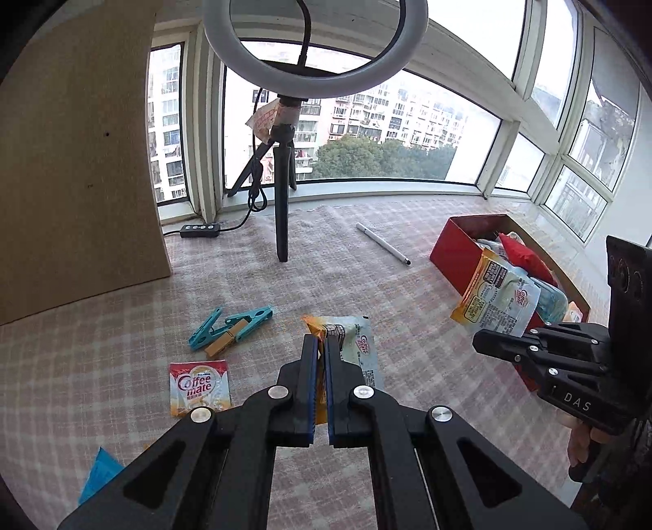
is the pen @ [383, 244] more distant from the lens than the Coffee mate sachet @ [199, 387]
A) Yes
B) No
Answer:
A
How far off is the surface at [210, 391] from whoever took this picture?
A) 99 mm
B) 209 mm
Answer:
B
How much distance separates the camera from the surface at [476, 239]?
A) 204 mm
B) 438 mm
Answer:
B
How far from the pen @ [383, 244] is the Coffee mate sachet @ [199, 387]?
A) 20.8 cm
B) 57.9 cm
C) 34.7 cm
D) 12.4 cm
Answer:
C
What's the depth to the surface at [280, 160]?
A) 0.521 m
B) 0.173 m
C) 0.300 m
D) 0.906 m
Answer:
C
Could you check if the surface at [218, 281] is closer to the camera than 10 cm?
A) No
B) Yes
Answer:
A
